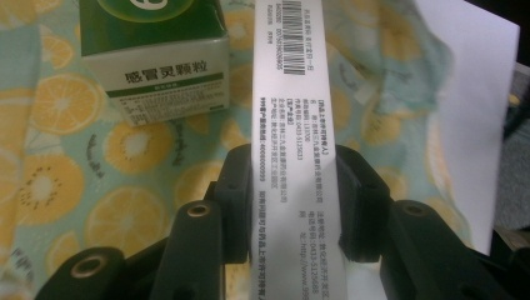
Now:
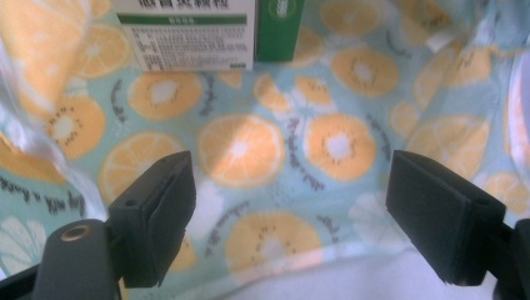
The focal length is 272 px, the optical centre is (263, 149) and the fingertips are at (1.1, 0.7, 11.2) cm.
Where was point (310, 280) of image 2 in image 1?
out of view
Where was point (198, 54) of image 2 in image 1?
[181, 106]
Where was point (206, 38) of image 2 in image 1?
[188, 94]
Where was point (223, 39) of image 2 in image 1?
[203, 92]
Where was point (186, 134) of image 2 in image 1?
[162, 186]
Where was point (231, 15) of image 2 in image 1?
[210, 74]
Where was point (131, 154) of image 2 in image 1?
[112, 209]
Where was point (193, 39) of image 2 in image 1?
[176, 97]
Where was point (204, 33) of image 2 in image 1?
[186, 91]
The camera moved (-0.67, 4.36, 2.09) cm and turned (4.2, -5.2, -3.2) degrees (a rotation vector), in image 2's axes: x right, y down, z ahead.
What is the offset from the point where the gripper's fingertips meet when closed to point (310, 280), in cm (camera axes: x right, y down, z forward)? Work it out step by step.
Match in image 1: out of view, so can't triangulate
Depth by eye ≈ 13.2 cm
Right of the camera = (x - centre x) × depth / focal length = (310 - 263) × 13.2 / 272 = 2.3 cm
Down from the camera = (y - centre y) × depth / focal length = (280 - 149) × 13.2 / 272 = 6.4 cm
From the fingertips = (right, down, depth) - fingertips = (2.3, 6.4, 13.2) - (1.1, 0.7, 11.2) = (1.2, 5.7, 2.0) cm
If I closed now, would that point be between the fingertips? no
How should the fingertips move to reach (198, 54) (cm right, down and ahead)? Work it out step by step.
Match in image 1: (181, 106)
Lens distortion: small
With the camera's turn undone = (181, 106) rotated by (-4.2, 5.2, 3.2) degrees = (210, 123)
Disparity in y = 123 - 54 = 69 px
Pixels from centre = 123 - 149 = -26 px
Depth = (focal length × move down - pixels from centre × move ahead) / disparity = (272 × 4.36 - (-26) × 2.09) / 69 = (1185.92 - (-54.34)) / 69 = 1240.26 / 69 = 18.0 cm
Right of the camera = (x - centre x) × depth / focal length = (198 - 263) × 18.0 / 272 = -4.3 cm
Down from the camera = (y - centre y) × depth / focal length = (54 - 149) × 18.0 / 272 = -6.3 cm
From the fingertips = (right, down, depth) - fingertips = (-4.3, -6.3, 18.0) - (1.1, 0.7, 11.2) = (-5.4, -7.0, 6.8) cm
If I closed now, would that point be between the fingertips? no
